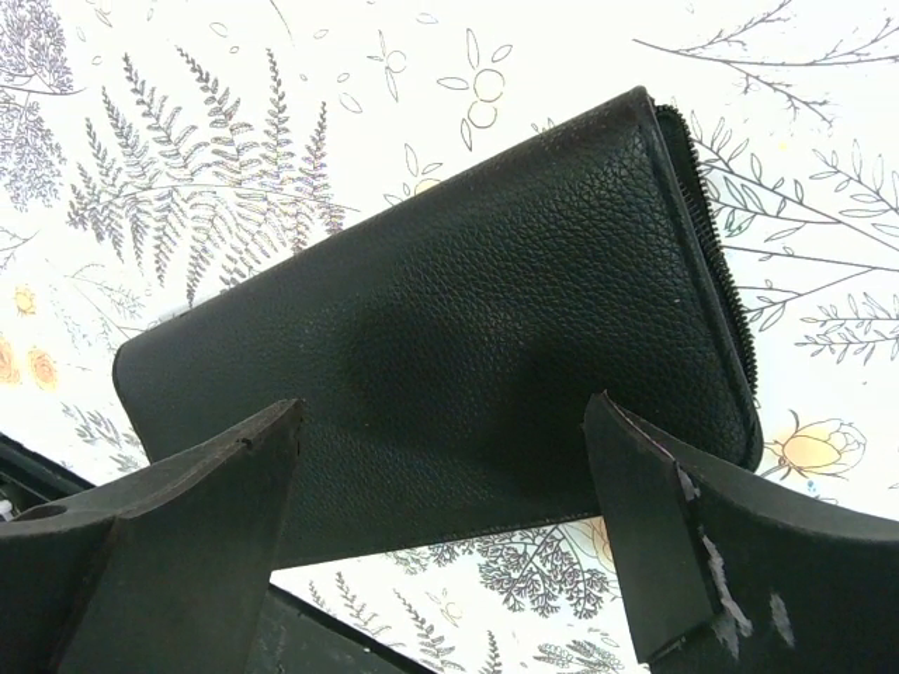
Q: What is the distance that the fingertips are from the grainy black zip case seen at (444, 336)? Tell me briefly.
A: I estimate 22 millimeters.
